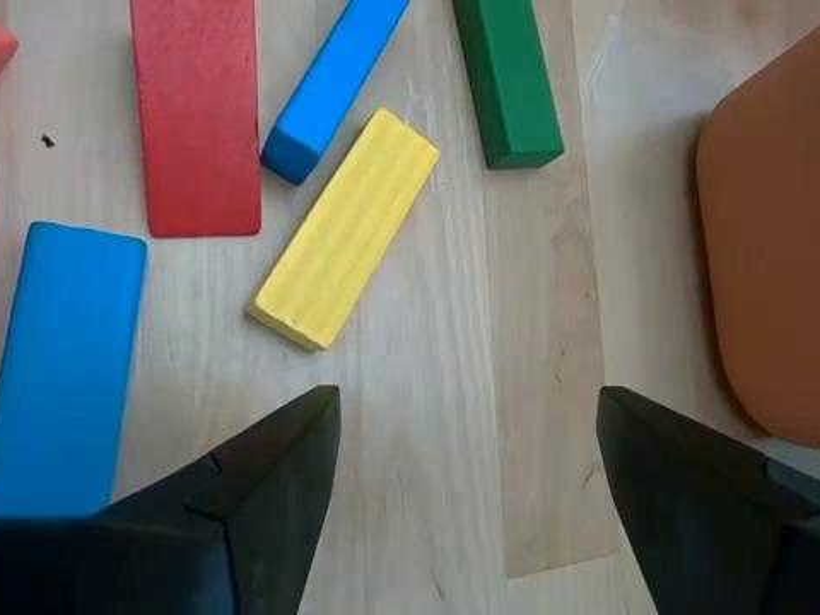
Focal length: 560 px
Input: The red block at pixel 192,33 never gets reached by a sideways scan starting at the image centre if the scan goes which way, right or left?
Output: right
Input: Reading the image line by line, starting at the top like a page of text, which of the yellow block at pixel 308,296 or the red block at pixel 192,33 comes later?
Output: the yellow block
